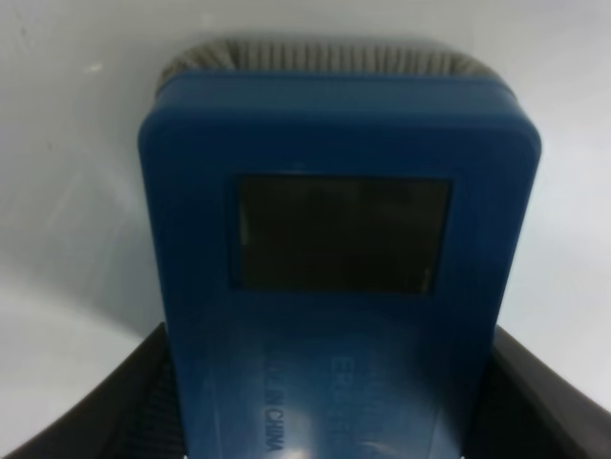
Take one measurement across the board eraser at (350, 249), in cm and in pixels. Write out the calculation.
True size ≈ 5.4 cm
Opposite edges: (156, 249), (514, 249)
Size in pixels = 514 - 156 = 358 px
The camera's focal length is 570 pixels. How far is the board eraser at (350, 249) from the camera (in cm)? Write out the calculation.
Distance = focal length * true size / size in pixels = 570 * 5.4 / 358 = 8.6 cm
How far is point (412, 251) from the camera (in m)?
0.087
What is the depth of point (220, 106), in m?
0.078
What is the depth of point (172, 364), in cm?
9.9
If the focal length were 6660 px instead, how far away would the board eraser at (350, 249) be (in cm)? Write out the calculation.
Distance = focal length * true size / size in pixels = 6660 * 5.4 / 358 = 100.5 cm
